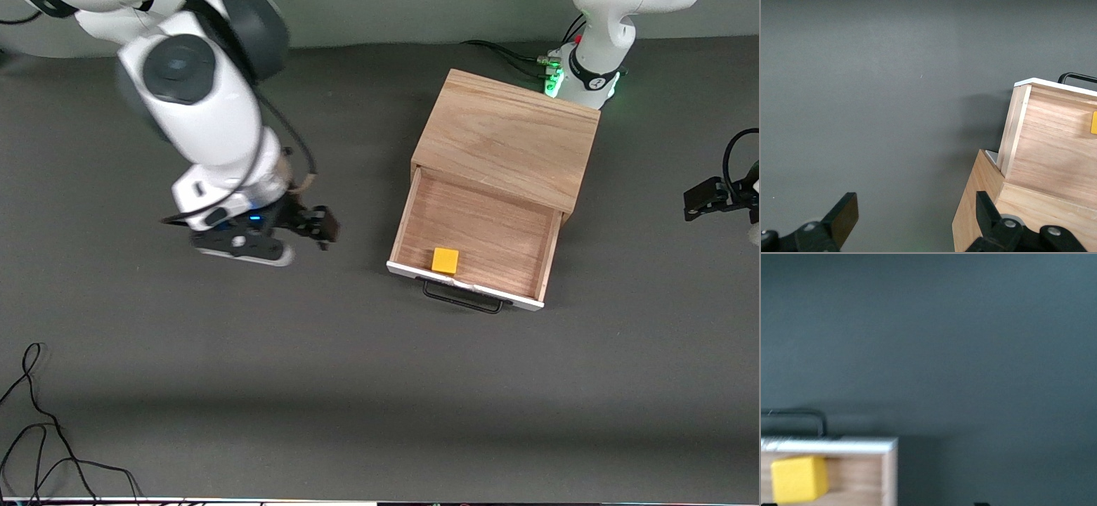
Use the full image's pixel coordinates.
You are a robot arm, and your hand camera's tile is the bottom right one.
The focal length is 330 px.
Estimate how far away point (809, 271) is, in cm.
49.3
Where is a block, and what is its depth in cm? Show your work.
Position in the image: (799, 479)
Endpoints: (772, 482), (827, 477)
Apparent size = sqrt((827 - 772)^2 + (482 - 477)^2) = 55 px
True size: about 6.5 cm
Distance from the camera = focal length * true size / apparent size = 330 * 6.5 / 55 = 39.0 cm
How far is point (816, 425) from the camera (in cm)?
49.6
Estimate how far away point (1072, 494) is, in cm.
48.7
